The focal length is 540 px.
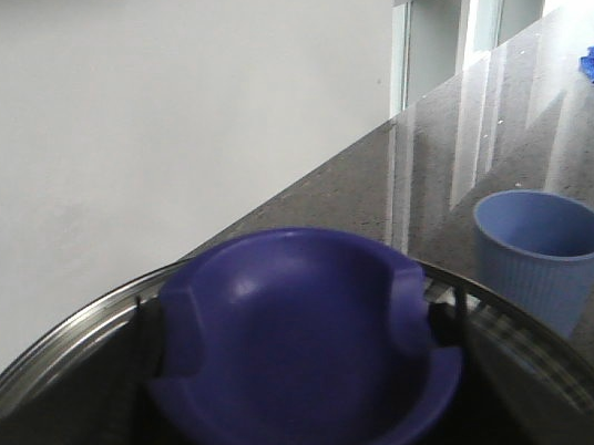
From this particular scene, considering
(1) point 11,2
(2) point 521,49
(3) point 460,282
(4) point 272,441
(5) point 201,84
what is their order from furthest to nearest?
(2) point 521,49 → (5) point 201,84 → (1) point 11,2 → (3) point 460,282 → (4) point 272,441

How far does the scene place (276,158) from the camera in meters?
0.571

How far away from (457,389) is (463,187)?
0.544 metres

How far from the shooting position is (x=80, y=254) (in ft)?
1.339

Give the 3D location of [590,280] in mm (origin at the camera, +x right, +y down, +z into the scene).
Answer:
(186, 37, 349)

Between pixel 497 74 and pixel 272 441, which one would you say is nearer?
pixel 272 441

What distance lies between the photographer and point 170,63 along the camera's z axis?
1.370ft

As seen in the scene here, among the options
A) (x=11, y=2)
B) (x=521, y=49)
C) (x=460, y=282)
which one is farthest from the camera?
(x=521, y=49)

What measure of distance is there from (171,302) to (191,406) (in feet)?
0.072

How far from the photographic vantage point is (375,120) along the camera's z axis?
2.388 feet

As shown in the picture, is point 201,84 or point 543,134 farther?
point 543,134

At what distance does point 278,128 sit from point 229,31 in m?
0.126

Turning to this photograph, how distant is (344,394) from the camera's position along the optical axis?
9.5 centimetres

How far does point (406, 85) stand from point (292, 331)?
1.629 m

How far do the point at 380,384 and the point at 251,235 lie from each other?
0.135 ft

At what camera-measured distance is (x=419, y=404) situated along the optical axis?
8.3 cm

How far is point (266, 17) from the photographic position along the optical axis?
19.24 inches

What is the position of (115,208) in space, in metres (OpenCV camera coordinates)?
(-0.139, -0.011, 0.421)

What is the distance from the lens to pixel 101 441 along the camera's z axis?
0.236 ft

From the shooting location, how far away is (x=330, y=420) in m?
0.092

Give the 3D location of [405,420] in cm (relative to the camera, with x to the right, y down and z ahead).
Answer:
(1.6, 2.8, 8.1)

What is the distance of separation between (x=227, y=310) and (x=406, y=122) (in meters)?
0.689

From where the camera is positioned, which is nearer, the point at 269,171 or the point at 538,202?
the point at 538,202
